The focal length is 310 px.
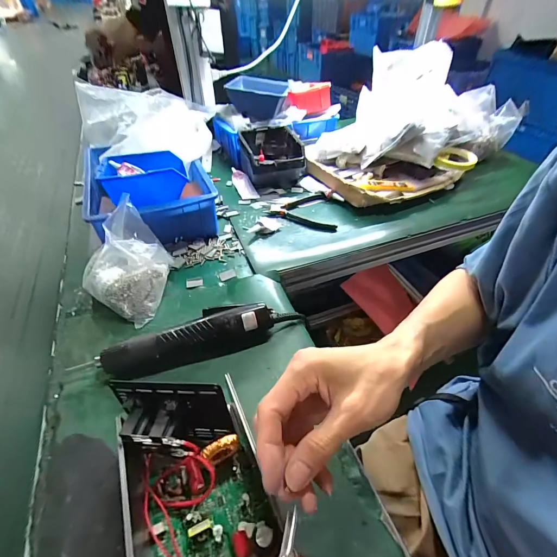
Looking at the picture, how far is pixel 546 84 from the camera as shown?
50.74 inches

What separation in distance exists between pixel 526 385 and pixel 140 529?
0.343 meters

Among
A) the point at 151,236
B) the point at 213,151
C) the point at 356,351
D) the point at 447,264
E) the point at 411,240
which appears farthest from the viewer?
the point at 447,264

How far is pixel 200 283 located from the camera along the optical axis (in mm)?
470

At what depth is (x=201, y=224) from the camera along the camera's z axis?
0.523 m

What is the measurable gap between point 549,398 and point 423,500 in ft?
0.675

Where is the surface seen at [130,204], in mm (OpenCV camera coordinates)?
(-212, -105, 441)

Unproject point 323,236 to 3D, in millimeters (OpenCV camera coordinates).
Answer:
(81, -76, 552)

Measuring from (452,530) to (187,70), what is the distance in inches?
35.12

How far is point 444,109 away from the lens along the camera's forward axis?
843 mm

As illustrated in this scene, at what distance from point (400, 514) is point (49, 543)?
350 mm

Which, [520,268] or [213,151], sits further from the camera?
[213,151]

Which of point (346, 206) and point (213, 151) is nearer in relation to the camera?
point (346, 206)

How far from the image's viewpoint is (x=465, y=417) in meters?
0.377

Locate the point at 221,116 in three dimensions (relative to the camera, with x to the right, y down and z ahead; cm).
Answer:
(-13.3, -37.4, 71.2)

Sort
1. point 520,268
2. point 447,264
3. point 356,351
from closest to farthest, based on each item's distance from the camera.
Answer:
point 356,351 → point 520,268 → point 447,264

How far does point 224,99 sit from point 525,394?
2.510ft

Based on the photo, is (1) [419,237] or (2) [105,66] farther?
(2) [105,66]

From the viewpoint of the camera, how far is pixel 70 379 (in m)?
0.346

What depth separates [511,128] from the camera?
27.03 inches

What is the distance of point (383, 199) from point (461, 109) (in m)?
0.369

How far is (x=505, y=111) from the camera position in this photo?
65.4 centimetres

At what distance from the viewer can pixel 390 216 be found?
0.587 m
